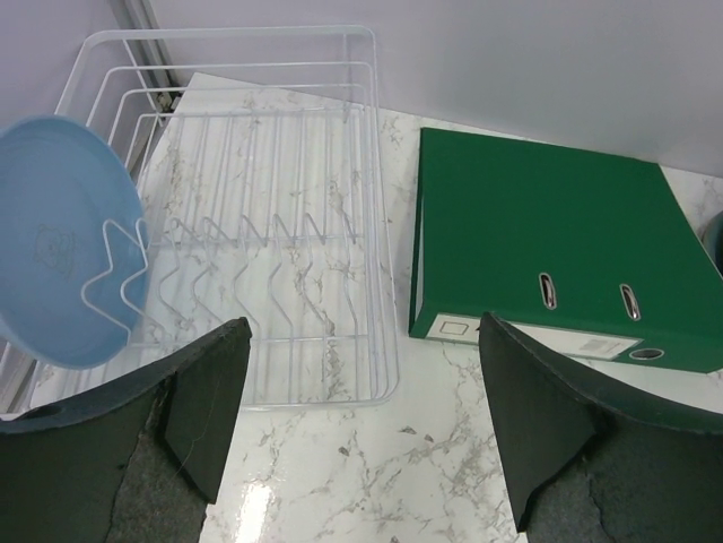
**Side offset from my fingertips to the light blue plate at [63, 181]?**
Left 24.7 centimeters

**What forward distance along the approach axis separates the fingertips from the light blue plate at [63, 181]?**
Approx. 20.5 centimeters

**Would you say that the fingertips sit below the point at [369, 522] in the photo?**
No

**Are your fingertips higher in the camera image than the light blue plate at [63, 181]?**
No

